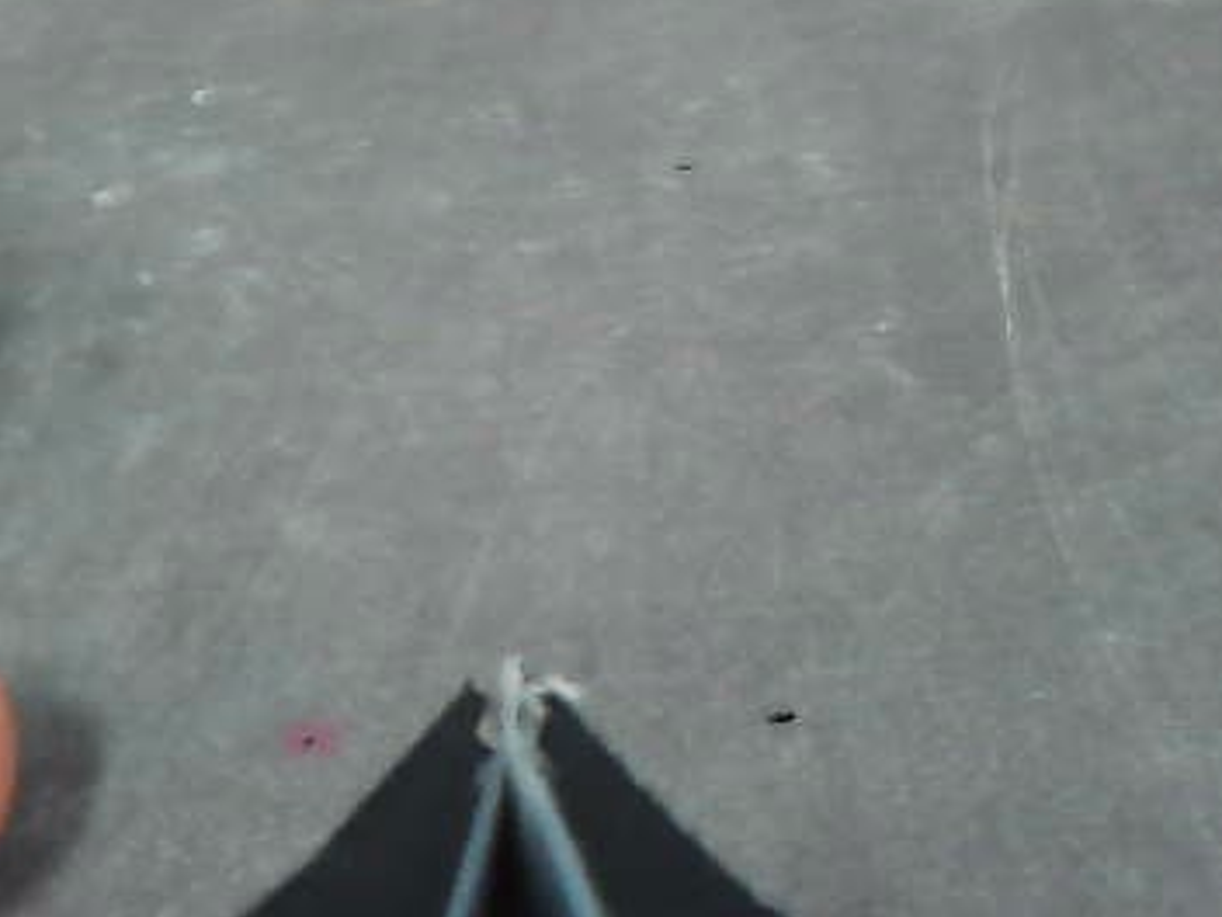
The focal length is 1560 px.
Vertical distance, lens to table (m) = 0.21
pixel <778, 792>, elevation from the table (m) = 0.00
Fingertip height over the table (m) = 0.12
